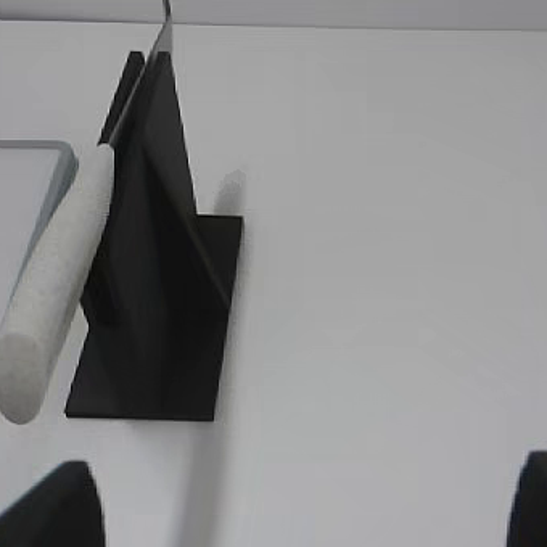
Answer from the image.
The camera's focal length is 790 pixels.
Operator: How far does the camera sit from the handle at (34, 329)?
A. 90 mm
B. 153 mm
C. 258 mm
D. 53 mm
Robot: C
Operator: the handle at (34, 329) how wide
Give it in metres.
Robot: 0.020 m.
